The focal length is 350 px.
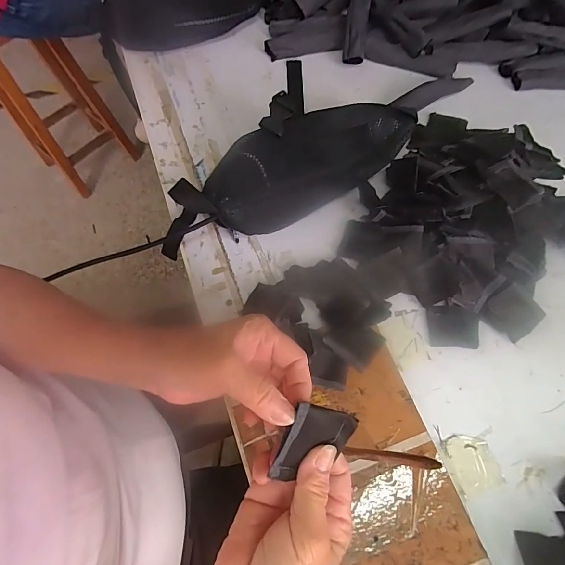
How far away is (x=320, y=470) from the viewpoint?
0.22 metres

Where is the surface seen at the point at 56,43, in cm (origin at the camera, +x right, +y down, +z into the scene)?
(-69.4, -73.4, 107.3)

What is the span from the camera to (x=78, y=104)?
4.797 feet

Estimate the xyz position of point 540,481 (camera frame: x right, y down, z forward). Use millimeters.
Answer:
(253, 196, 343)

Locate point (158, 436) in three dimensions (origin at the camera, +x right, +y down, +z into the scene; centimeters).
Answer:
(-12.7, 15.7, 35.7)

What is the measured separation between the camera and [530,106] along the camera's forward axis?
1.783 ft

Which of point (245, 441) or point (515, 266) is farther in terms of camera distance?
point (515, 266)

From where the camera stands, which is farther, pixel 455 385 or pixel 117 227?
pixel 117 227

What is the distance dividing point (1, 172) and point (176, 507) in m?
1.83

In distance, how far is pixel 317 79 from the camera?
0.59m

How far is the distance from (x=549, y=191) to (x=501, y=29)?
0.937 ft

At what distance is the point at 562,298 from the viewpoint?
0.40 metres

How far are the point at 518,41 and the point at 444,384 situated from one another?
544 mm

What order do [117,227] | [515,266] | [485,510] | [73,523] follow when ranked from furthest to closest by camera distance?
[117,227], [515,266], [485,510], [73,523]

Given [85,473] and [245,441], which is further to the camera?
[245,441]

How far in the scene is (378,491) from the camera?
332 millimetres

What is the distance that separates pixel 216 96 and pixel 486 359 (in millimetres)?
541

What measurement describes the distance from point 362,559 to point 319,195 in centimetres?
37.5

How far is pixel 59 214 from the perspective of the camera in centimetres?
145.8

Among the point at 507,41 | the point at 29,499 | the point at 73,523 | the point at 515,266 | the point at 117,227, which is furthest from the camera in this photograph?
the point at 117,227

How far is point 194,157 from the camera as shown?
20.11 inches

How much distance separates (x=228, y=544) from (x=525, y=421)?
321mm

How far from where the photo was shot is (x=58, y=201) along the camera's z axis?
1.49 m
